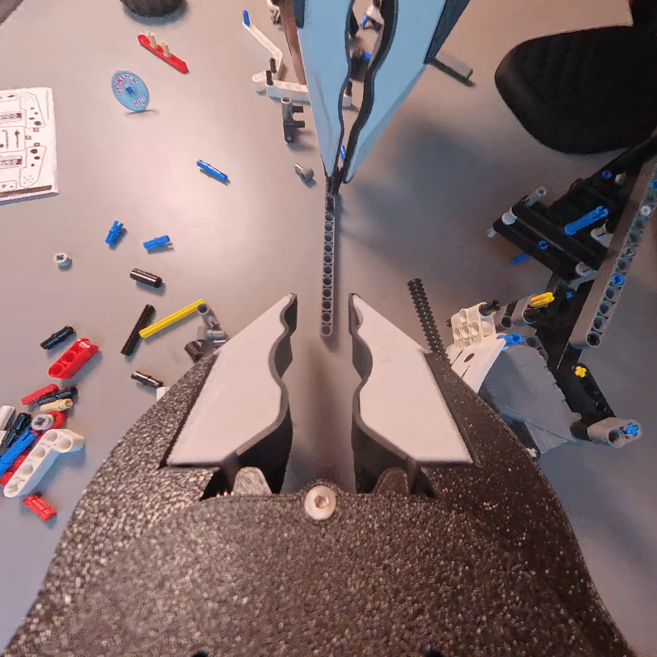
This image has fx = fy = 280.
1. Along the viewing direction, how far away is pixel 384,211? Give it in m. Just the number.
0.202
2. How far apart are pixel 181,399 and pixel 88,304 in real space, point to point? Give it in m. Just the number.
0.139
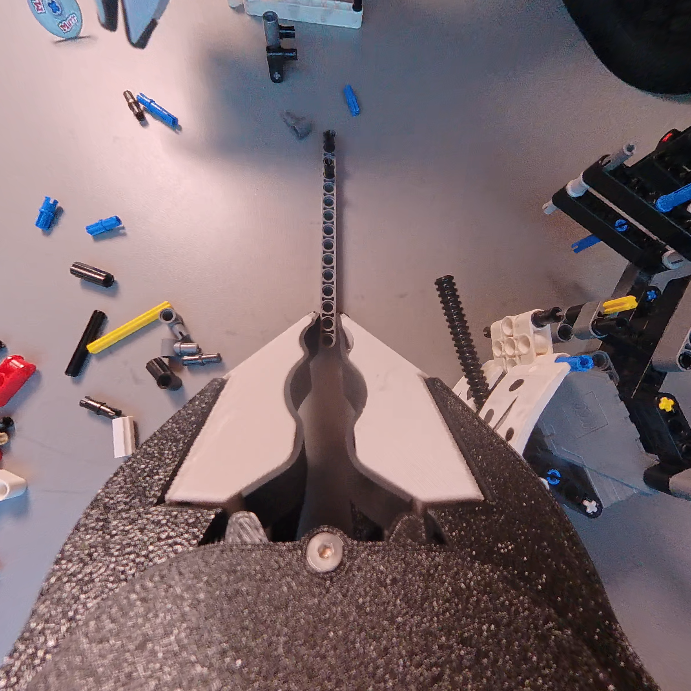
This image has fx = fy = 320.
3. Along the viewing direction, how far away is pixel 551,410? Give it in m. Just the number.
0.111
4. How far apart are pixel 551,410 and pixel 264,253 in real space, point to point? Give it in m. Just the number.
0.140
